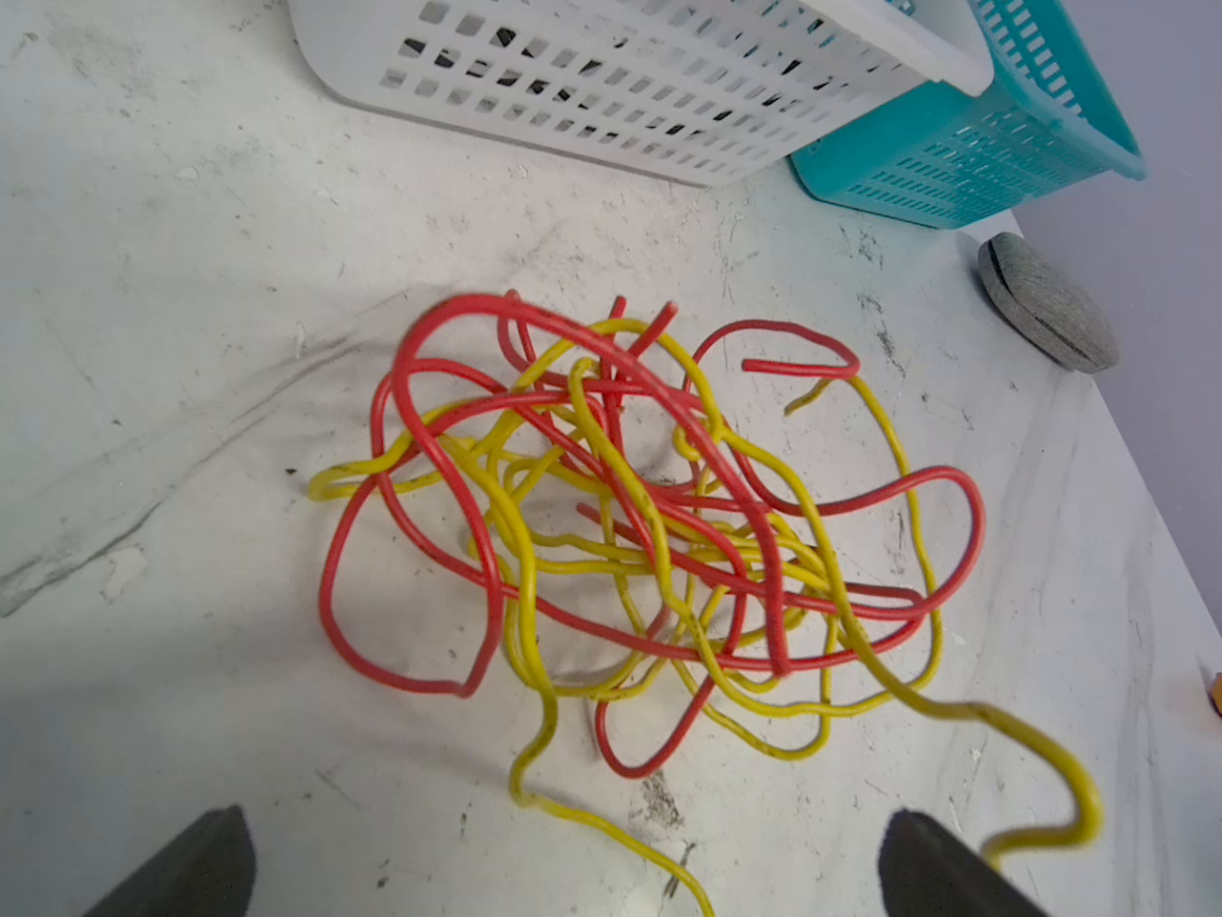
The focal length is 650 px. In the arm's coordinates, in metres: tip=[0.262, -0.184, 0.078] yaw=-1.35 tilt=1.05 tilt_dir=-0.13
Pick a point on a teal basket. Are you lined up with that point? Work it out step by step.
Teal basket: pixel (943, 157)
Spot straight below the gripper: (419, 858)
Offset right in the image ~ 0.224 m
Offset up in the image ~ 0.296 m
Image right, in the arm's axes = (cos(yaw), sin(yaw)) = (cos(-1.35), sin(-1.35)) = (0.219, -0.976)
Image up, in the arm's axes = (-sin(yaw), cos(yaw)) = (0.976, 0.219)
Move = offset right * image right + offset up * image up = 0.224 * (0.219, -0.976) + 0.296 * (0.976, 0.219) = (0.338, -0.154) m
Target = tip + move = (0.262, -0.184) + (0.338, -0.154) = (0.600, -0.338) m
Distance to move = sqrt(0.338**2 + (-0.154)**2) = 0.371 m
Lined up (within 0.02 m)? 0.371 >= 0.02, so no
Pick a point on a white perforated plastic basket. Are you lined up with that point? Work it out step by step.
White perforated plastic basket: pixel (676, 50)
Spot straight below the gripper: (419, 858)
Offset right in the image ~ 0.031 m
Offset up in the image ~ 0.199 m
Image right, in the arm's axes = (cos(yaw), sin(yaw)) = (cos(-1.35), sin(-1.35)) = (0.219, -0.976)
Image up, in the arm's axes = (-sin(yaw), cos(yaw)) = (0.976, 0.219)
Move = offset right * image right + offset up * image up = 0.031 * (0.219, -0.976) + 0.199 * (0.976, 0.219) = (0.201, 0.013) m
Target = tip + move = (0.262, -0.184) + (0.201, 0.013) = (0.463, -0.171) m
Distance to move = sqrt(0.201**2 + 0.013**2) = 0.201 m
Lined up (within 0.02 m)? 0.201 >= 0.02, so no
